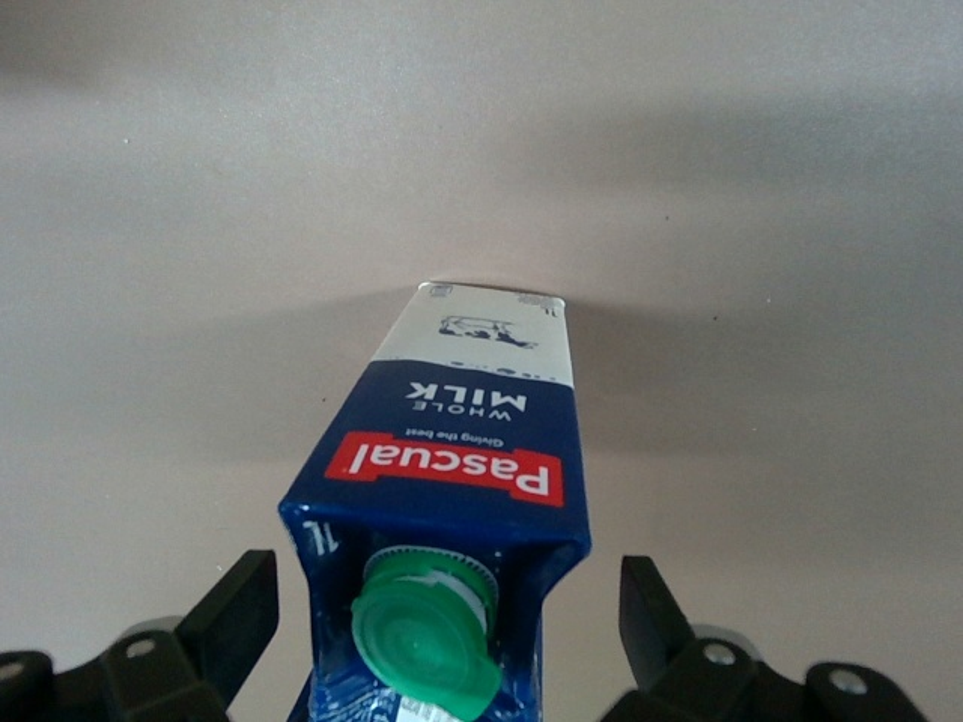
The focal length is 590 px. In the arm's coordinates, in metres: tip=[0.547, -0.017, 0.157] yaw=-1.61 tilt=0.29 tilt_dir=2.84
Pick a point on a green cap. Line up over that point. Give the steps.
Green cap: at (423, 623)
Where the gripper would land: (449, 587)
Error right in the picture ≈ 0.001 m
Error up in the picture ≈ 0.026 m, after correcting for the viewing angle (in raw pixels, the point is below the landing spot)
Picture right, in the arm's axes = (cos(yaw), sin(yaw)) = (cos(-1.61), sin(-1.61)) = (-0.039, -0.999)
Picture up, in the arm's axes = (-sin(yaw), cos(yaw)) = (0.999, -0.039)
Move = error right · picture right + error up · picture up = 0.001 · (-0.039, -0.999) + 0.026 · (0.999, -0.039) = (0.026, -0.002) m
New position = tip + move = (0.547, -0.017) + (0.026, -0.002) = (0.573, -0.019) m
Length of the move = √(0.026² + (-0.002)²) = 0.026 m
Lined up to begin with (within 0.02 m)? 0.026 ≥ 0.02, so no
